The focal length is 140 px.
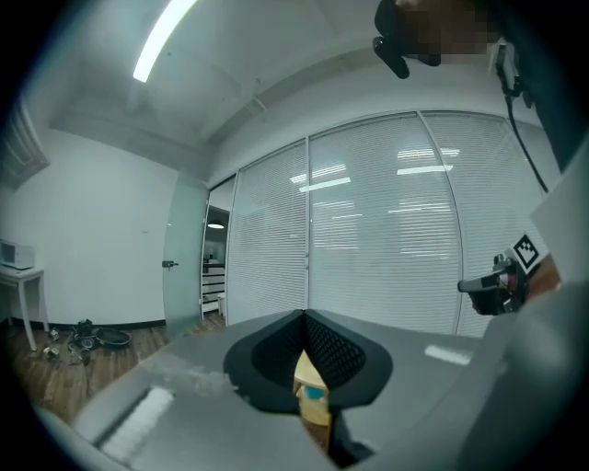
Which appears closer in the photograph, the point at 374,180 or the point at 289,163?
the point at 374,180

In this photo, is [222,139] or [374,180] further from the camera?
[222,139]

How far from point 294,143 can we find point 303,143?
0.106 m

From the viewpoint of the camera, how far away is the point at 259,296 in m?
1.250

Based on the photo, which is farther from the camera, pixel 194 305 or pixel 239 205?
pixel 194 305

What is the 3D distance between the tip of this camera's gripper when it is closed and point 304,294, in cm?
100.4

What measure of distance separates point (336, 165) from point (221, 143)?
257.3 centimetres

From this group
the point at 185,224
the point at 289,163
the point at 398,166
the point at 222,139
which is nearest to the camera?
the point at 398,166

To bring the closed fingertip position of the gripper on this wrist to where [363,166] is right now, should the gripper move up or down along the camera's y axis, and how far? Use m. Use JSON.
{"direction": "up", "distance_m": 0.599}

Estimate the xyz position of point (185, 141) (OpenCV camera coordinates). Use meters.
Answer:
(-2.018, -1.743, 1.822)

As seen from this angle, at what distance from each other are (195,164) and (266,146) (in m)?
1.597

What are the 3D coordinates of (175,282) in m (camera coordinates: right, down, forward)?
(-1.776, 0.676, 1.601)

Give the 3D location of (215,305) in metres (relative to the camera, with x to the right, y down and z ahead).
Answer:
(-1.674, 1.434, 2.473)

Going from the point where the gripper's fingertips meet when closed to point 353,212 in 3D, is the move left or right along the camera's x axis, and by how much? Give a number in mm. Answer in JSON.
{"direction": "right", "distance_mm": 405}

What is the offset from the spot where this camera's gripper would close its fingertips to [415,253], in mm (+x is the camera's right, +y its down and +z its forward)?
(745, 52, 611)

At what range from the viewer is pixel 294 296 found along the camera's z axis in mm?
1072

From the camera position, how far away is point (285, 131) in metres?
1.398

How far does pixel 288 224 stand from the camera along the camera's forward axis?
1.212m

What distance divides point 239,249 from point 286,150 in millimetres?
1222

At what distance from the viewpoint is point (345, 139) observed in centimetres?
105.5

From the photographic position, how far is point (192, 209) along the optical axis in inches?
76.06

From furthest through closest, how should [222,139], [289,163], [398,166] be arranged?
[222,139], [289,163], [398,166]

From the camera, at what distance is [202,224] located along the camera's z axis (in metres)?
2.079

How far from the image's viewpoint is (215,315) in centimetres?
218.0

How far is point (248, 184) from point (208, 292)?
2301 millimetres

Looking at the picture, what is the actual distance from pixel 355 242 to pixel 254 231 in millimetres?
989

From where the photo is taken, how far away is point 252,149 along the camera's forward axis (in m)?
1.659
